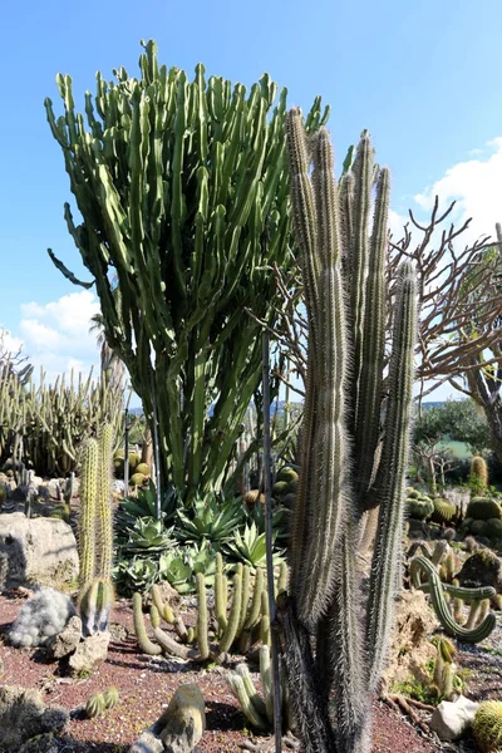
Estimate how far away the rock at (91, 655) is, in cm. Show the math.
Endpoints: (68, 669), (110, 634)
True size ≈ 35.6 cm
Apparent size = √((110 − 68)² + (669 − 634)²) = 55 px
Focal length ≈ 570 px
Distance from the camera = focal length × true size ÷ apparent size = 570 × 35.6 ÷ 55 = 368.9 cm
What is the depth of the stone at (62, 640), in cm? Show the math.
Endpoints: (81, 622), (52, 658)
True size ≈ 30.7 cm
Apparent size = √((81 − 52)² + (658 − 622)²) = 46 px
Distance from the camera = focal length × true size ÷ apparent size = 570 × 30.7 ÷ 46 = 380.4 cm
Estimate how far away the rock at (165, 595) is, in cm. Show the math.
Endpoints: (142, 595), (180, 595)
True size ≈ 34.6 cm
Apparent size = 180 − 142 = 38 px
Distance from the camera = focal length × true size ÷ apparent size = 570 × 34.6 ÷ 38 = 519.0 cm
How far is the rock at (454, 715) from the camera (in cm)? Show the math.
Endpoints: (462, 695), (442, 739)
True size ≈ 28.2 cm
Apparent size = √((462 − 442)² + (739 − 695)²) = 48 px
Distance from the camera = focal length × true size ÷ apparent size = 570 × 28.2 ÷ 48 = 334.9 cm
